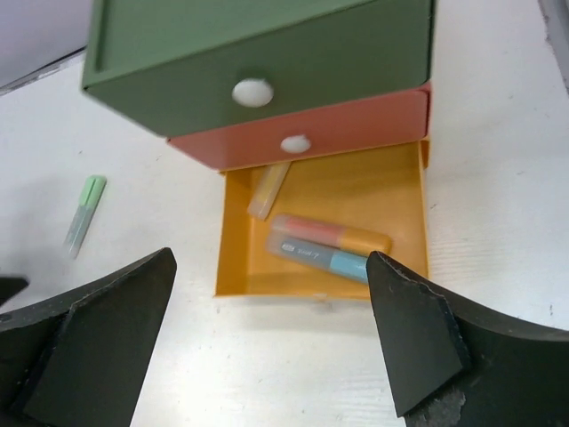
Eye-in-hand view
[request] Tell me which way, left or right, the TCP should go for the orange-red drawer @ (389,119). Answer in a sentence.
[reply] Relative to the gripper, the orange-red drawer @ (389,119) is on the right.
[request] Follow the gripper's pointing line: does it get within 3cm of the green drawer @ (166,61)? Answer yes or no.
[reply] No.
[request] Fingertips to the green-ended highlighter @ (95,182): how far (cm)? Answer in a sentence.
[reply] The gap from the gripper tips to the green-ended highlighter @ (95,182) is around 41.7cm.
[request] Must the jaws be moved left so they line up with the orange highlighter @ (356,240)? Answer yes or no.
[reply] No.
[request] How far ahead of your fingertips is the orange-red drawer @ (389,119), counting only the way the gripper faces (cm)? Answer in a sentence.
[reply] Only counting the approach direction, the orange-red drawer @ (389,119) is forward of the fingertip plane by 11.6cm.
[request] If we only count the gripper's forward direction, how far is the green drawer @ (166,61) from the fingertips (cm)? Answer in a sentence.
[reply] For the fingertips to be even with the green drawer @ (166,61), the arm must advance 8.5cm.
[request] fingertips to the orange highlighter @ (356,240), forward component along the gripper's axis only (cm)? Answer in a sentence.
[reply] In the pointing direction, the distance still to close between the jaws and the orange highlighter @ (356,240) is 10.5cm.
